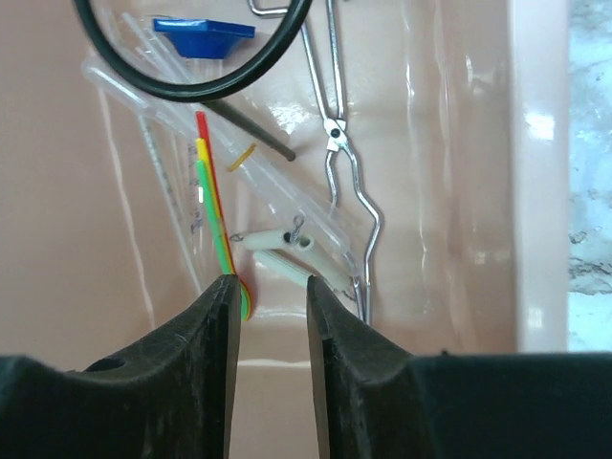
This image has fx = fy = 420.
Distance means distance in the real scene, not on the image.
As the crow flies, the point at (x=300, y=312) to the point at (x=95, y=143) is 16.1 centimeters.
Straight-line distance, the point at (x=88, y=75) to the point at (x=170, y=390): 21.2 centimeters.
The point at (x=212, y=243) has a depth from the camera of 26.9 centimeters.
